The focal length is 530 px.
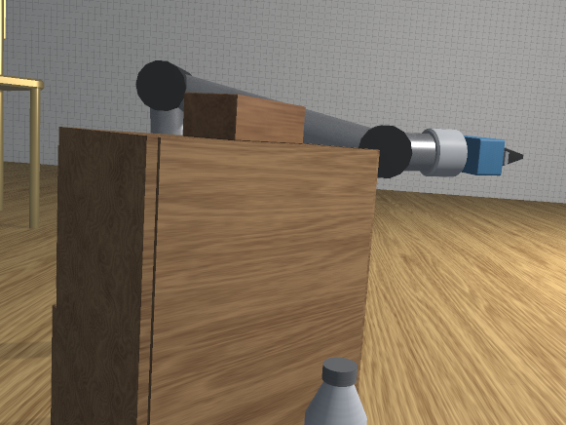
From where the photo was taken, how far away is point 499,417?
26.83 inches

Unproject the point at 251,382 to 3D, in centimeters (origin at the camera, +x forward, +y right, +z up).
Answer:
(43.6, -2.5, -13.9)

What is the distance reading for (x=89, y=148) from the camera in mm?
414

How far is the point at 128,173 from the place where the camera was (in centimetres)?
36.8

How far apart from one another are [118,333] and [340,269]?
20.1 cm

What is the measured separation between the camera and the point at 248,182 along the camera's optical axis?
0.40m

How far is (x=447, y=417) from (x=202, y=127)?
1.622 ft

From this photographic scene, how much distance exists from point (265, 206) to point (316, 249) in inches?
2.88

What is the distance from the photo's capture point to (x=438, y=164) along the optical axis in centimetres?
72.8

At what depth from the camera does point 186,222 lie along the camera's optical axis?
1.220 feet

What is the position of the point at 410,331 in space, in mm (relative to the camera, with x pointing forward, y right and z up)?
(980, 240, -224)

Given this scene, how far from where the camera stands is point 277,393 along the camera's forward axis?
0.46 metres

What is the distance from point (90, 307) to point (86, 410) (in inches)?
3.42

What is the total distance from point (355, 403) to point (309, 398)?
0.182ft

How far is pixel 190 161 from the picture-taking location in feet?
1.20

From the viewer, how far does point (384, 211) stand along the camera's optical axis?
2704mm

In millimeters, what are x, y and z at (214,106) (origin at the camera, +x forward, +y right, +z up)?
(444, -57, 88)
